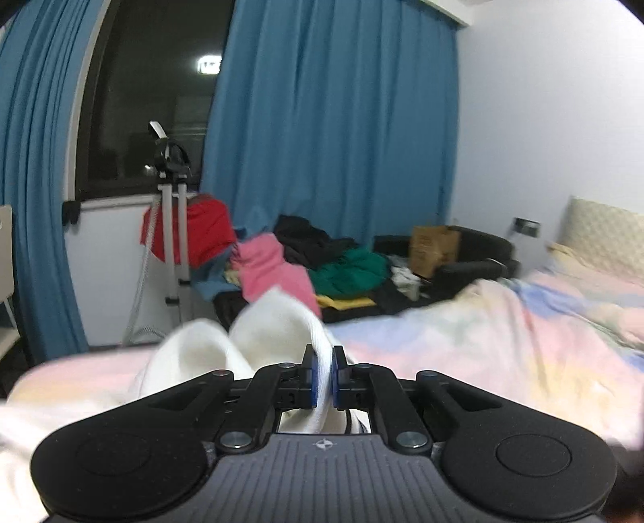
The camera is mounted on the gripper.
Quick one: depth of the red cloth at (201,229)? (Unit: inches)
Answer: About 48.6in.
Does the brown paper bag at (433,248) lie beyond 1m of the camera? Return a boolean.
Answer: True
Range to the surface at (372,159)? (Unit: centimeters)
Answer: About 171.8cm.
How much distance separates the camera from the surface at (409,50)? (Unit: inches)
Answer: About 59.6in.
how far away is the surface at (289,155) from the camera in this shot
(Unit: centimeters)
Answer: About 157.0cm.
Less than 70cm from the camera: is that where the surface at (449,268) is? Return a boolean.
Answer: False
